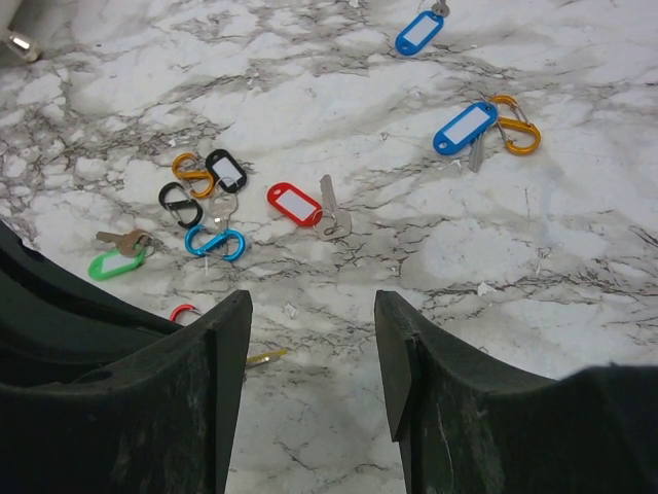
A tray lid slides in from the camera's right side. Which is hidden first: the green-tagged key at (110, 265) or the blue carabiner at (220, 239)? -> The blue carabiner
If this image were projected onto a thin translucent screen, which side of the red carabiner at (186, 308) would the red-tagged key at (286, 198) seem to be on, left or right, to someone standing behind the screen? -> Left
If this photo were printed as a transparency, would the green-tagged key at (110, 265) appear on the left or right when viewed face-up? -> Left
